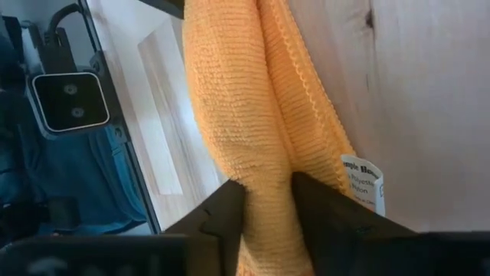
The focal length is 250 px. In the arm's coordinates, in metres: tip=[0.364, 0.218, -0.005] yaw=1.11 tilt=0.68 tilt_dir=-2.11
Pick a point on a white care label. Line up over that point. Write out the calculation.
White care label: pixel (366, 180)
Going straight down, the gripper lands at: (272, 179)
Error right in the image ~ 0.038 m
Error up in the image ~ 0.013 m
Image right, in the arm's axes = (cos(yaw), sin(yaw)) = (cos(1.11), sin(1.11)) = (0.445, 0.896)
Image up, in the arm's axes = (-sin(yaw), cos(yaw)) = (-0.896, 0.445)
Move = error right * image right + error up * image up = 0.038 * (0.445, 0.896) + 0.013 * (-0.896, 0.445) = (0.005, 0.040) m
New position = tip + move = (0.364, 0.218) + (0.005, 0.040) = (0.369, 0.258) m
Distance to move = sqrt(0.005**2 + 0.040**2) = 0.040 m
Already lined up (within 0.02 m)? 0.040 >= 0.02, so no
